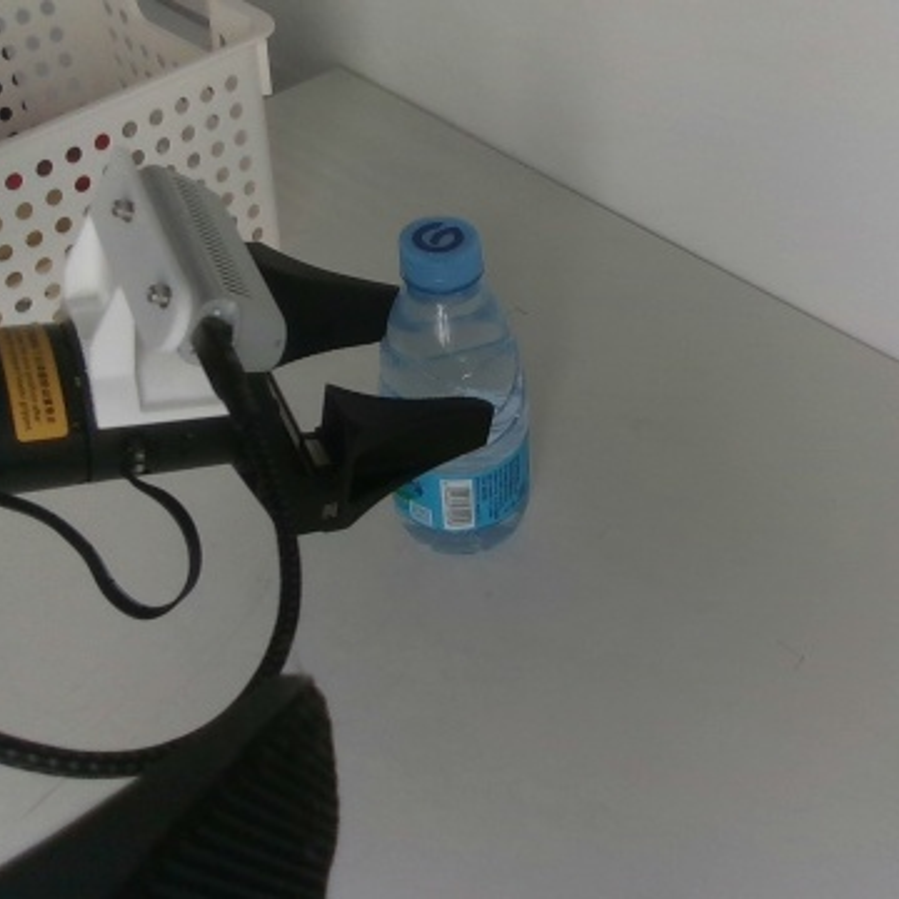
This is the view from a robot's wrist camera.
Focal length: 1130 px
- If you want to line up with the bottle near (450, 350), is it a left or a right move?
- left
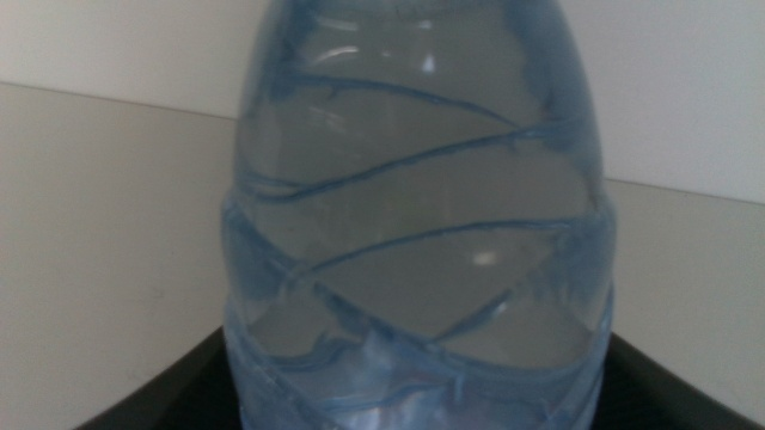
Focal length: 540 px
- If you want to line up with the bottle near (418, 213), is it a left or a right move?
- right
